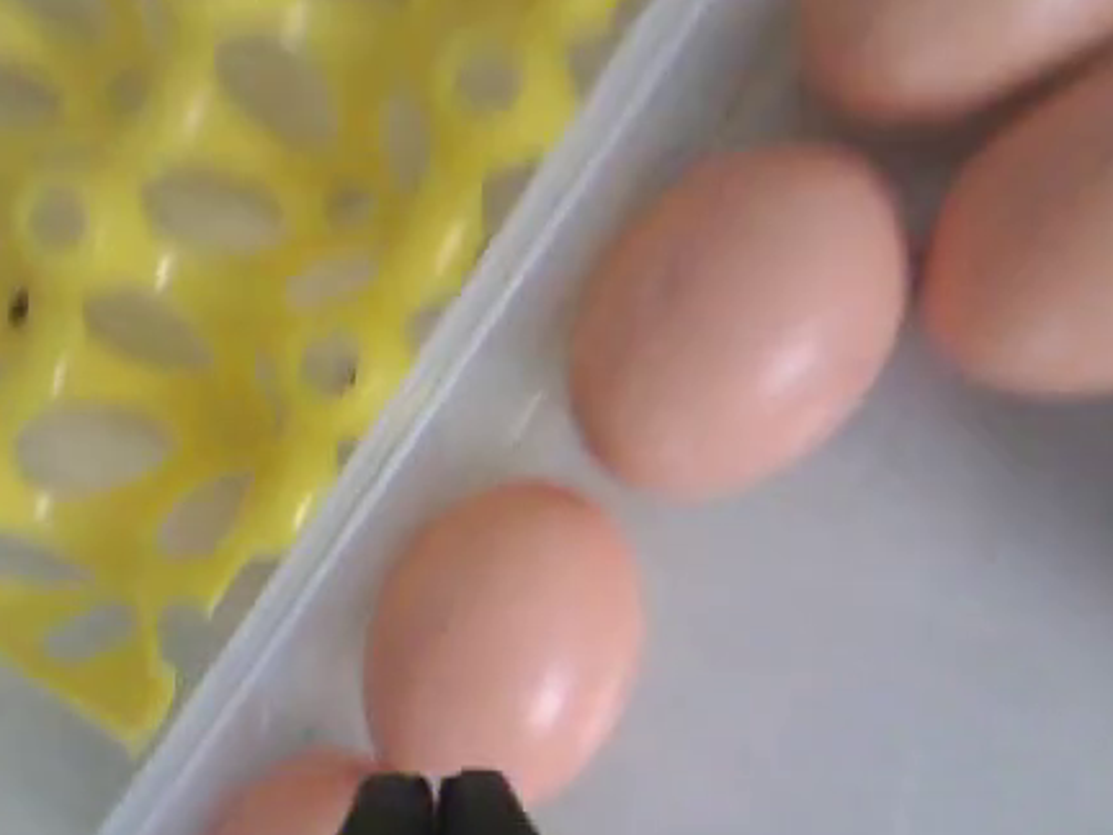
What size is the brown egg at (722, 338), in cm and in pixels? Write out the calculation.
Physical span ≈ 5.5 cm
Edges: (601, 460), (880, 181)
Span in pixels = sqrt((880 - 601)^2 + (460 - 181)^2) = 395 px
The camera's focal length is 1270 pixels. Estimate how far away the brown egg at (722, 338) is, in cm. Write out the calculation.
Depth = focal length * physical span / span in pixels = 1270 * 5.5 / 395 = 17.7 cm
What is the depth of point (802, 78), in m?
0.210
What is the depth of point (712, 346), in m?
0.174
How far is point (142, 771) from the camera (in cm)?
24.1
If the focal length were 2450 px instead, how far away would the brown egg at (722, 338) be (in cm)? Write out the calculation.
Depth = focal length * physical span / span in pixels = 2450 * 5.5 / 395 = 34.1 cm
